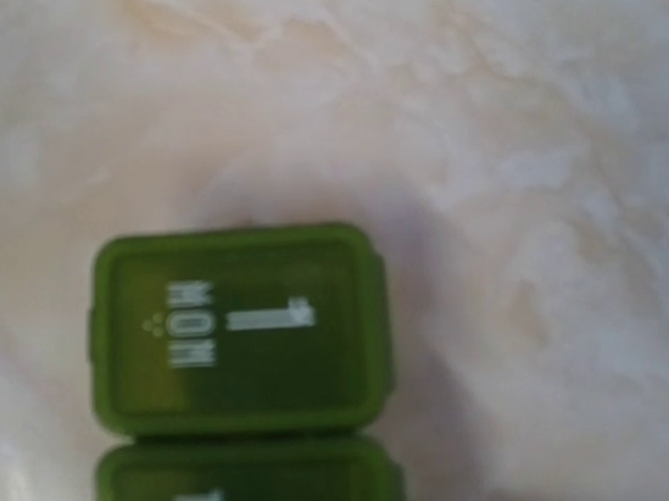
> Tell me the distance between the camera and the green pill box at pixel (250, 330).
It's 8.6 cm away.
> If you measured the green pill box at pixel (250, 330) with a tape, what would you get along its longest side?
I'd say 4.2 cm.
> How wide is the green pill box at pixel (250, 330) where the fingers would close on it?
Probably around 2.8 cm.
